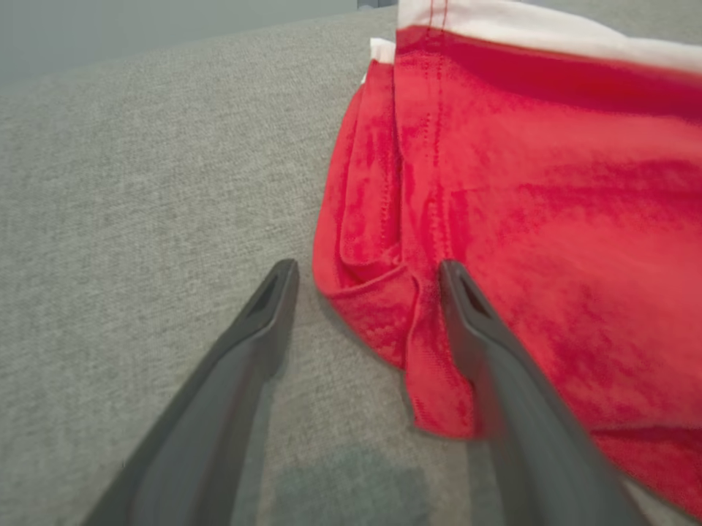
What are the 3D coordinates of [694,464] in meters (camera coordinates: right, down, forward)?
(0.076, 0.045, 0.075)

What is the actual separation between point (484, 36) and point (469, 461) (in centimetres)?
13.4

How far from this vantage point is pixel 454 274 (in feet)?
0.30

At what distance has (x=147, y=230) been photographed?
0.379ft

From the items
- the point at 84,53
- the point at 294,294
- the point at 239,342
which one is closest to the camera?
the point at 239,342

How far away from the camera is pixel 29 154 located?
5.50 inches

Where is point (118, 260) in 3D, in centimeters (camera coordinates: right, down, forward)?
(-7.1, -0.1, 11.0)

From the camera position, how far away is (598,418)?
78 millimetres

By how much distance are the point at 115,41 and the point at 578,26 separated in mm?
490

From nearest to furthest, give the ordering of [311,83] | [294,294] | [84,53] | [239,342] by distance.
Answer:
[239,342]
[294,294]
[311,83]
[84,53]

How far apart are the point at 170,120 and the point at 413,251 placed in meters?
0.12

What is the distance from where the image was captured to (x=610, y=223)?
10.4cm

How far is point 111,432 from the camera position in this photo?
85 mm

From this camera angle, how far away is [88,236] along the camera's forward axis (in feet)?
0.38

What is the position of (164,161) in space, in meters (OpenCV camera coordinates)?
(-0.070, -0.038, 0.132)

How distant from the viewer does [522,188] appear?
111 mm

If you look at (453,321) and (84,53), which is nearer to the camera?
(453,321)

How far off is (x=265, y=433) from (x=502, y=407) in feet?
0.17

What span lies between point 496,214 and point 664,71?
7.8cm

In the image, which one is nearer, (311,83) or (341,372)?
(341,372)

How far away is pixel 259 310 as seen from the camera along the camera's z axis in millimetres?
86

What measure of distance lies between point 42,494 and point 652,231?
0.17 metres

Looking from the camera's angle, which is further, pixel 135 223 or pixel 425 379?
pixel 135 223
